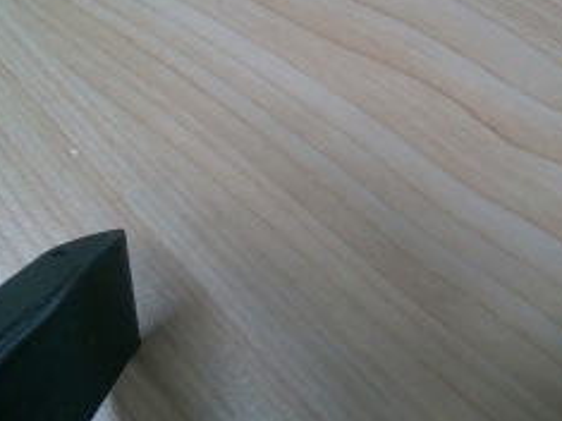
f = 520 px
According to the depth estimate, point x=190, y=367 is 3.7 in from the camera.
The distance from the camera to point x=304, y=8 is 5.2 in.
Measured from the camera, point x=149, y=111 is 4.7 in away.
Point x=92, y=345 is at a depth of 2.8 in.
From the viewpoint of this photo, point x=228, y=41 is 5.0 in away.
